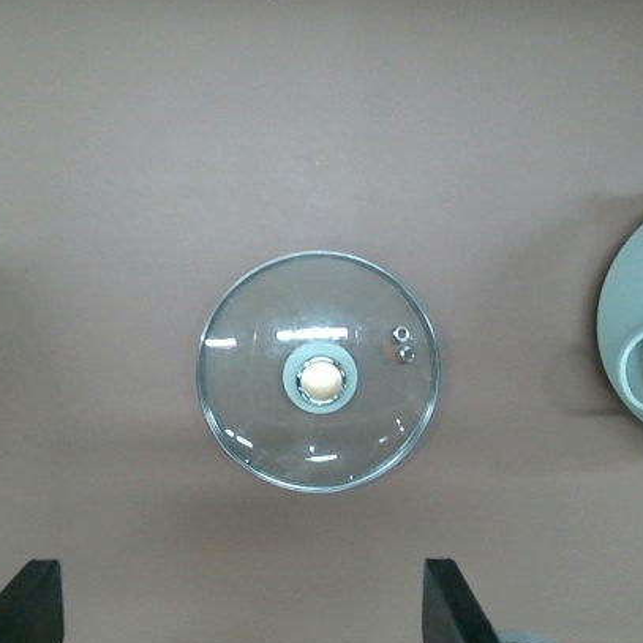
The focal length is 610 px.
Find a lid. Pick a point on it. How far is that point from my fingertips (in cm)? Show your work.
Where the fingertips would meet: at (244, 573), depth ≈ 16.4 cm
Lid: at (318, 365), depth ≈ 57.7 cm
Forward = object depth - fingertip depth = 57.7 - 16.4 = 41.3 cm
Right of the fingertips ≈ 4.4 cm
Down from the fingertips ≈ -4.0 cm
Distance = sqrt(forward^2 + right^2 + down^2) = sqrt(41.3^2 + 4.4^2 + (-4.0)^2) = 41.7 cm
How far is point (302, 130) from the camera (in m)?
0.59
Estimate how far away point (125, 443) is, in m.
0.62
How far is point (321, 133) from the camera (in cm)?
58.6
